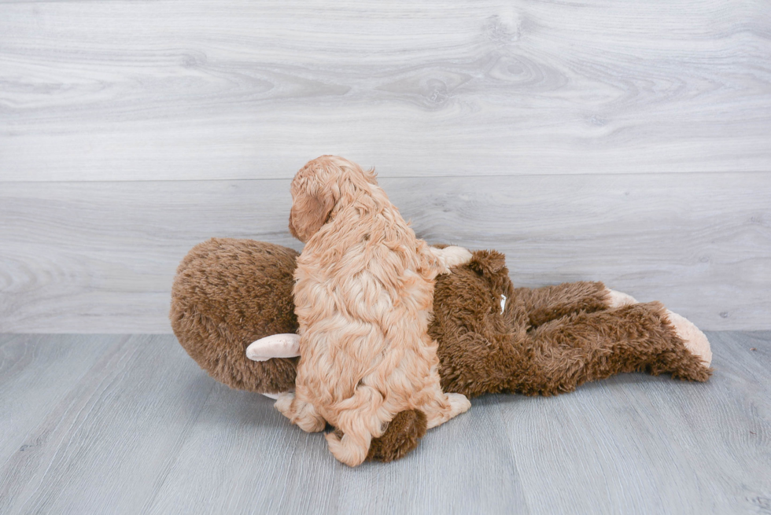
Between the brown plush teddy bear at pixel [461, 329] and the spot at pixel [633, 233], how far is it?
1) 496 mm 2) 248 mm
2)

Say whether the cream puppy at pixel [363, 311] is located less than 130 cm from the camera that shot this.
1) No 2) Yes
2)

